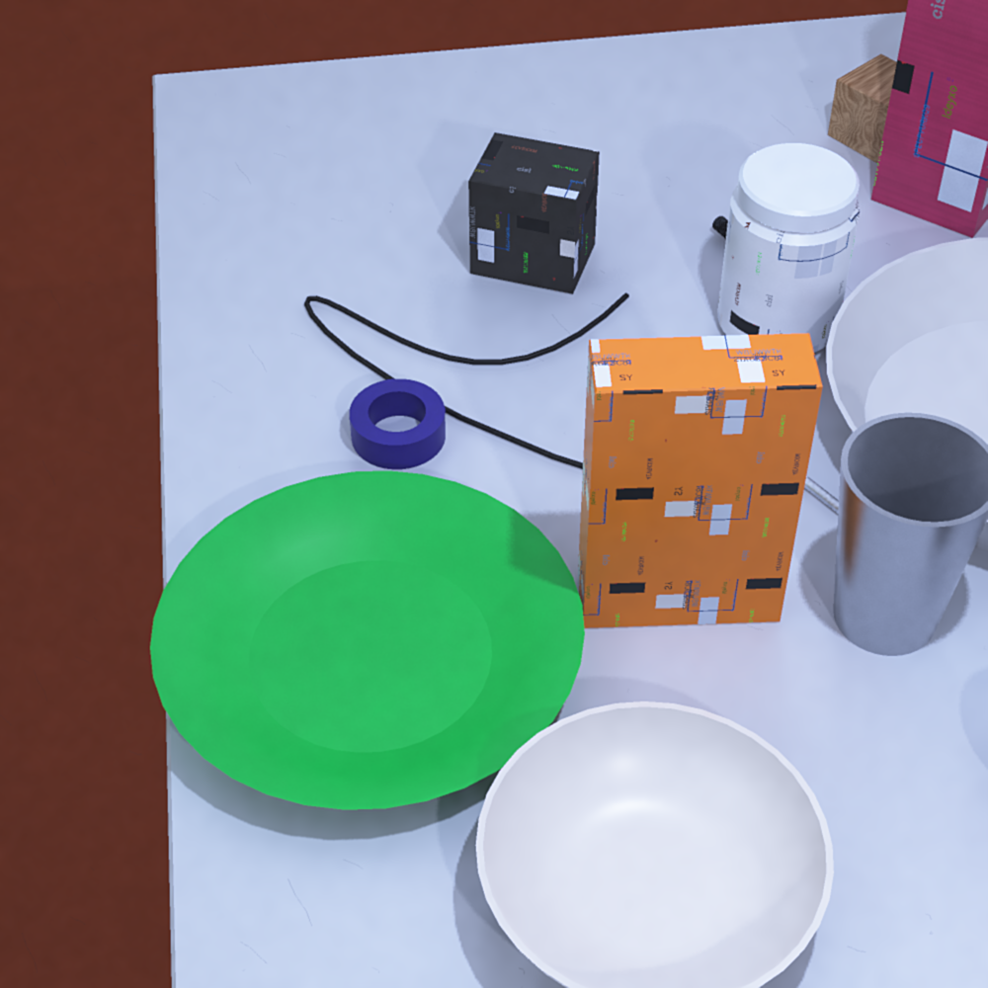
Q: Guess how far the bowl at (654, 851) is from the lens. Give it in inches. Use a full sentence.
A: From the viewpoint of this photo, the bowl at (654, 851) is 31.3 inches away.
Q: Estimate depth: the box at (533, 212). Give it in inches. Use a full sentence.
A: From the viewpoint of this photo, the box at (533, 212) is 40.6 inches away.
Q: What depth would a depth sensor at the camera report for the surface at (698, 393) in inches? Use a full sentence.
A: The surface at (698, 393) appears at a camera distance of 30.4 inches.
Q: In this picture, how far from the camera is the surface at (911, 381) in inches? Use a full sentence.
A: The surface at (911, 381) sits 39.6 inches from the camera.
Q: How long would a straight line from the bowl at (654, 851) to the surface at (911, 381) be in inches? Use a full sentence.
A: The real-world distance between the bowl at (654, 851) and the surface at (911, 381) is approximately 13.8 inches.
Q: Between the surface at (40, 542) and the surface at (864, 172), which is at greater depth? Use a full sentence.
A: Comparing the surface at (40, 542) with the surface at (864, 172), the object at greater depth is the surface at (40, 542).
